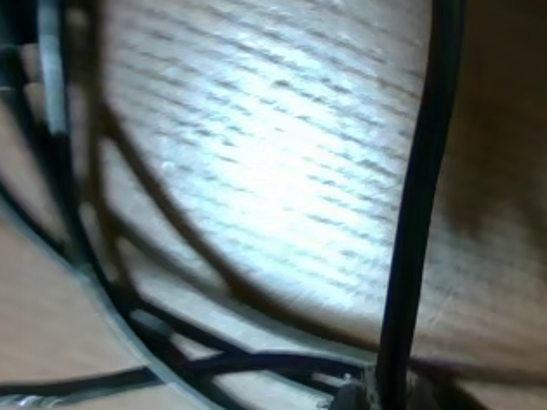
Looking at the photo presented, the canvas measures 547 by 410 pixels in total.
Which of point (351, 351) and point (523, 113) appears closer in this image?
point (523, 113)

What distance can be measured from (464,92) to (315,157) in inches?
1.17

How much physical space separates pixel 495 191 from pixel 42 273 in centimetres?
10.5

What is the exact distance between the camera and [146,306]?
5.49 inches

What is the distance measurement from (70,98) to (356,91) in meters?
0.055

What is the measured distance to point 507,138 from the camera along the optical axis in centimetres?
9.3

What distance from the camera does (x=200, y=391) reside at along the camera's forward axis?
0.148 meters

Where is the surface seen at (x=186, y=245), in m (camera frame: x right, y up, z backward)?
(-0.018, -0.009, -0.126)

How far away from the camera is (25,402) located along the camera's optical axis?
0.570ft

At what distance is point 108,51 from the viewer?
0.107 m

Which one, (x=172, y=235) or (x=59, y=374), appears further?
(x=59, y=374)

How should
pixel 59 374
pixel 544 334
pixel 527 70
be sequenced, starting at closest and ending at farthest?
pixel 527 70 < pixel 544 334 < pixel 59 374

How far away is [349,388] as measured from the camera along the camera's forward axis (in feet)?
0.289

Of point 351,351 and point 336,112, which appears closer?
point 336,112

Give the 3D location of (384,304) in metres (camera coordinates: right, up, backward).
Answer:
(0.024, -0.022, -0.120)

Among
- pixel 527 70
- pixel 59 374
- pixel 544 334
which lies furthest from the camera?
pixel 59 374

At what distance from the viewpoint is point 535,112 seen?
3.52 inches

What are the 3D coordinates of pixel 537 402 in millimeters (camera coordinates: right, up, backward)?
(62, -47, -123)

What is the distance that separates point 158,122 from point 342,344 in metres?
0.063

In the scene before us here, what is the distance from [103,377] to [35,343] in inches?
0.76

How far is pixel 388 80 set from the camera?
9.4 centimetres

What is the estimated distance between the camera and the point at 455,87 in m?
0.091

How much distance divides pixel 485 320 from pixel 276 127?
60 millimetres
